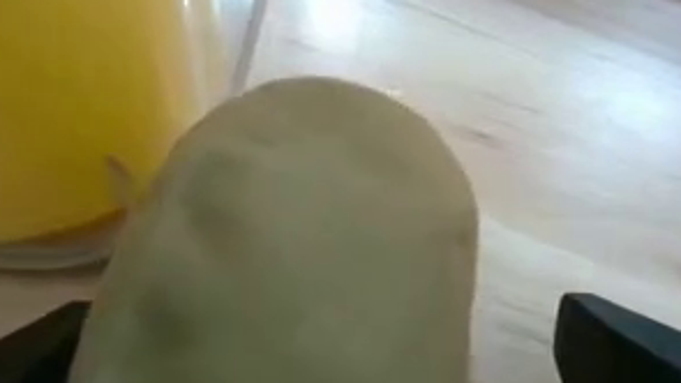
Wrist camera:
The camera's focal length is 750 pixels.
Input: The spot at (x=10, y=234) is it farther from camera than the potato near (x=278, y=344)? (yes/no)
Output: Yes
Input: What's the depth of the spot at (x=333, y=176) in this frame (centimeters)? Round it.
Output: The camera is 9cm from the spot at (x=333, y=176).
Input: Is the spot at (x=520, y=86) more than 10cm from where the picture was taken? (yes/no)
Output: Yes
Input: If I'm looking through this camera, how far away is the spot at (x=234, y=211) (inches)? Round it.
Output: It's 3in away.
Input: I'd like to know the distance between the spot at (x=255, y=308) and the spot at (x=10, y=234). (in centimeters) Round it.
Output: 7cm or so.
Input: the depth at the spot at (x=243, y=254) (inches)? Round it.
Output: 3in.
